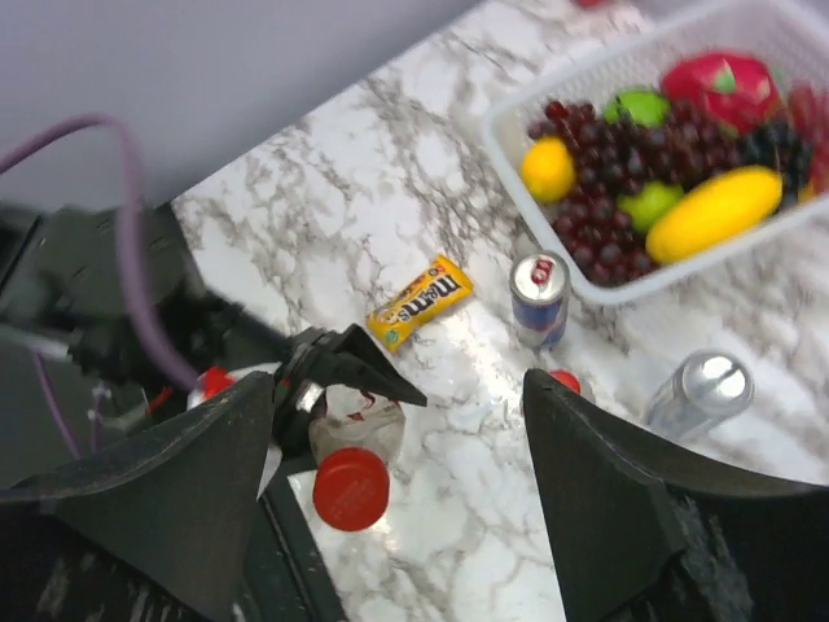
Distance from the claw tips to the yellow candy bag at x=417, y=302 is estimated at 43 centimetres.
